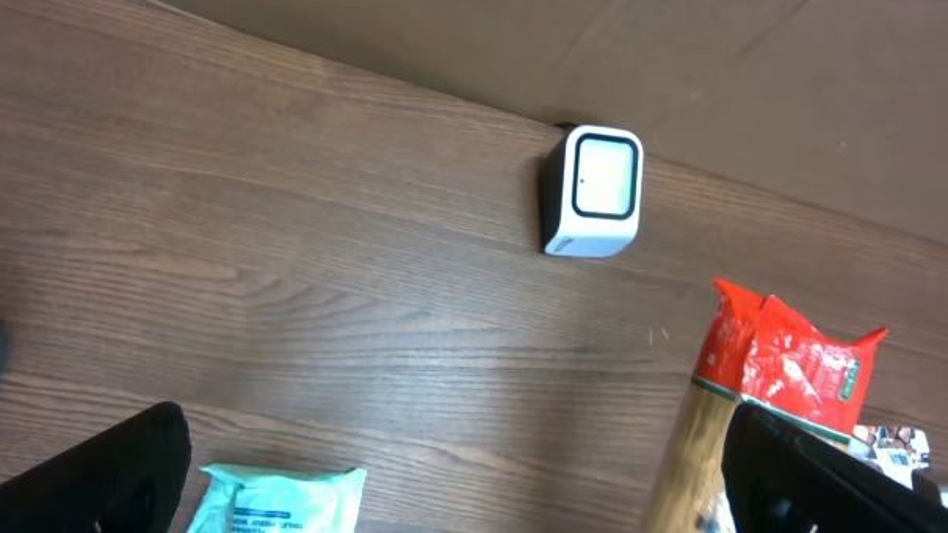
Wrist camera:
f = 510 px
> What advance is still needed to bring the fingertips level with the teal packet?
The teal packet is 20.4 cm ahead.
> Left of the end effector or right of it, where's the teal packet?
Left!
